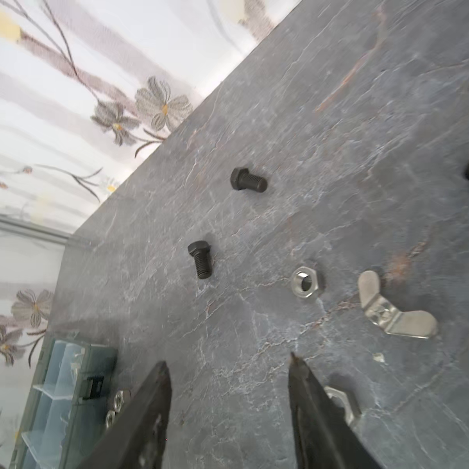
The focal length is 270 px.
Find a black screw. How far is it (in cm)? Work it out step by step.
Pixel: (242, 179)
Opposite edges: (230, 178), (266, 181)
Size in the image = sqrt((266 - 230)^2 + (181 - 178)^2) = 36 px
True size ≈ 4.1 cm
Distance = focal length * true size / size in the image = 270 * 4.1 / 36 = 30.8 cm
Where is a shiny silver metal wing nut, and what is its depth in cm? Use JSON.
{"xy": [399, 323], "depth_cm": 16.3}
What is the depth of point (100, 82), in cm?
46.7
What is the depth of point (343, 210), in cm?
22.3
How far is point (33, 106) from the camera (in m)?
0.498
